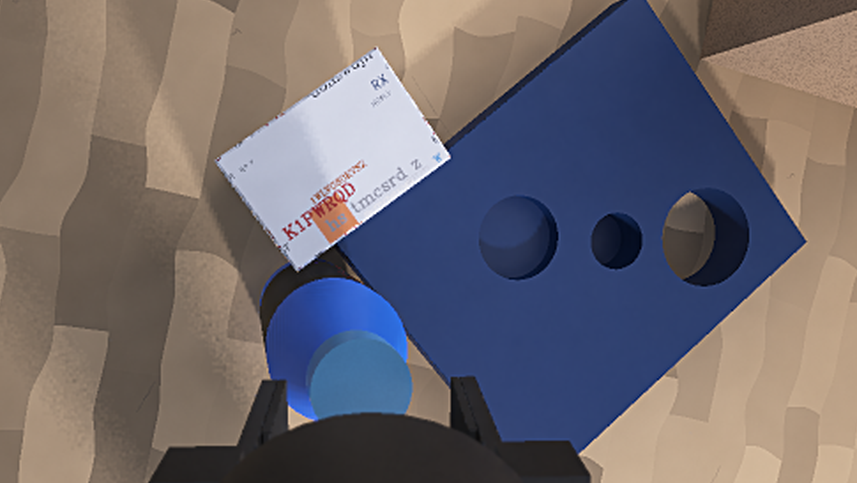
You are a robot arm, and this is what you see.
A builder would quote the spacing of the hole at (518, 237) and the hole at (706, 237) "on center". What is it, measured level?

Approx. 107 mm.

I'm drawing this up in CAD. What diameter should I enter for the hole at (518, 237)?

Approx. 43 mm.

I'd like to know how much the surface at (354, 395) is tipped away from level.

Approx. 0 degrees.

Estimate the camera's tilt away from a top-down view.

Approx. 16 degrees.

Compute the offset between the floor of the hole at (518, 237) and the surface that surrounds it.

Approx. 10 mm.

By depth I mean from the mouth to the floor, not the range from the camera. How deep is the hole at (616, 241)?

Approx. 20 mm.

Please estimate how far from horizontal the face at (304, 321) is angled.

Approx. 68 degrees.

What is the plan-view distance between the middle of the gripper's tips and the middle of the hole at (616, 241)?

Approx. 164 mm.

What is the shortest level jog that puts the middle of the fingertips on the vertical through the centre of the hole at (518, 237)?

Approx. 111 mm.

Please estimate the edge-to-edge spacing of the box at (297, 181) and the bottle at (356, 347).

Approx. 10 mm.

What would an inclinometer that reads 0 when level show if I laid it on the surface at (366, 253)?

Approx. 0 degrees.

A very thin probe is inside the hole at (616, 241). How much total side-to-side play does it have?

Approx. 30 mm.

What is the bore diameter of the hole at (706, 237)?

Approx. 53 mm.

